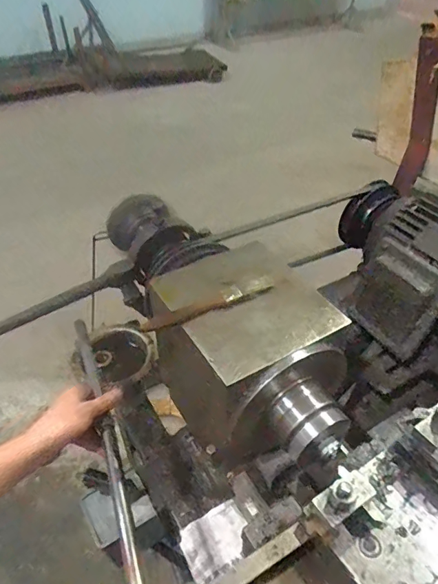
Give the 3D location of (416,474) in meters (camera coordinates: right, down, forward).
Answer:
(0.197, 0.182, 0.437)

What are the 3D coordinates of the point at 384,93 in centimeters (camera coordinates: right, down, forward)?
(32.9, -39.5, 87.2)

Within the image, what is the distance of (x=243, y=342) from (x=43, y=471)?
131.6cm

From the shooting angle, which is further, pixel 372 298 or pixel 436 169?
pixel 436 169

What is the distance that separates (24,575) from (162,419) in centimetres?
86.1

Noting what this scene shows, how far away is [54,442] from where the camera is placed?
0.481 m

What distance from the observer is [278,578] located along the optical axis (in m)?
0.406

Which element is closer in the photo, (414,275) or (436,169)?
(414,275)

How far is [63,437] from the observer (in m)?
0.489

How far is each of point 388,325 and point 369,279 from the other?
77 millimetres

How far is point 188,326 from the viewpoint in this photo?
450mm

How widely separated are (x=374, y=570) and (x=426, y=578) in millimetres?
42

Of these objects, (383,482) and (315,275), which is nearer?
(383,482)

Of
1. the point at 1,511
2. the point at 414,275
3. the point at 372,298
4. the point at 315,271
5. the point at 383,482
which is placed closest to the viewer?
the point at 383,482

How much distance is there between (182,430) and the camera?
2.299 feet

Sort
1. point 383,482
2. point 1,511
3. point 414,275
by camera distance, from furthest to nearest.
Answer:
1. point 1,511
2. point 414,275
3. point 383,482

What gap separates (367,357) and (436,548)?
33.3cm

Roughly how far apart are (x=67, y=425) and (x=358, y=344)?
1.502ft

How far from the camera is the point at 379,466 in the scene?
17.48 inches

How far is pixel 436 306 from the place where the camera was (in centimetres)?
57.7

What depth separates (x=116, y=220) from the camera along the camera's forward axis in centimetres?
72.2

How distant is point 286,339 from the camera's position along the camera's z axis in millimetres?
447

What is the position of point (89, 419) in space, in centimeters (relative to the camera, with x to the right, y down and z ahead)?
(-15.1, 14.9, 51.2)
